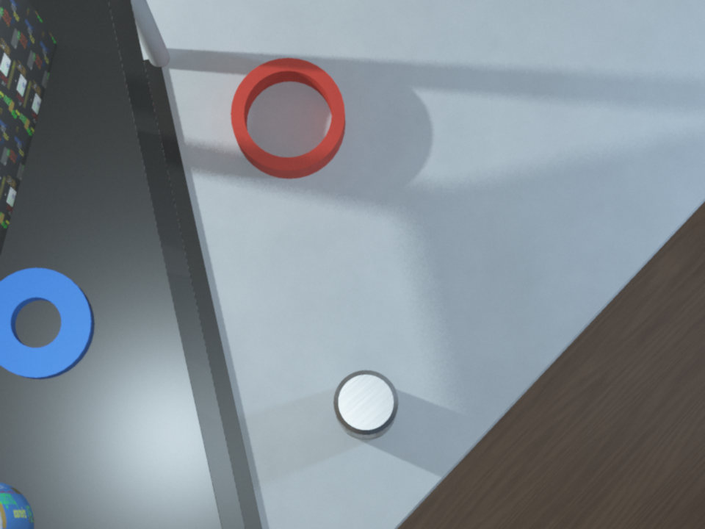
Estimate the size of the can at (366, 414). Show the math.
Real size ≈ 5.6 cm
Edge pixels: (366, 370), (366, 439)
Size in the image = 439 - 370 = 69 px
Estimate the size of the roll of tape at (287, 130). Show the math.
Real size ≈ 10.4 cm
Edge pixels: (287, 58), (287, 178)
Size in the image = 178 - 58 = 120 px
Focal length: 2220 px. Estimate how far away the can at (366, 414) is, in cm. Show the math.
Distance from the camera = focal length × real size / size in the image = 2220 × 5.6 / 69 = 180.2 cm
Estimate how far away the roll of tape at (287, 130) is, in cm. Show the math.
Distance from the camera = focal length × real size / size in the image = 2220 × 10.4 / 120 = 192.4 cm
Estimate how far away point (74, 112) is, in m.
1.429
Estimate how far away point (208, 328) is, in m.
1.943
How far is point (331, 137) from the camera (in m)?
1.918
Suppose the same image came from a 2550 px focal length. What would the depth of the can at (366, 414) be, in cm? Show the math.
Distance from the camera = focal length × real size / size in the image = 2550 × 5.6 / 69 = 207.0 cm
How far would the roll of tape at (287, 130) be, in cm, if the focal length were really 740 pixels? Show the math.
Distance from the camera = focal length × real size / size in the image = 740 × 10.4 / 120 = 64.1 cm
